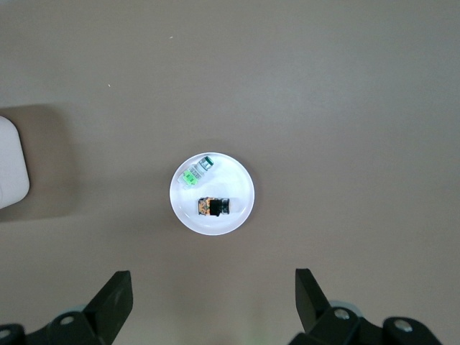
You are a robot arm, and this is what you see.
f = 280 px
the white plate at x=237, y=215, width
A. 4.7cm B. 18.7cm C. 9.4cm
B.
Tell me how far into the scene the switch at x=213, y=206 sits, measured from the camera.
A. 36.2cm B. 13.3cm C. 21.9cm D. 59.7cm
D.
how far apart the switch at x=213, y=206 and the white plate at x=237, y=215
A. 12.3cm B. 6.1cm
B.
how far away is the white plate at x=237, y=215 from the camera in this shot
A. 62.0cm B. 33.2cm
A.
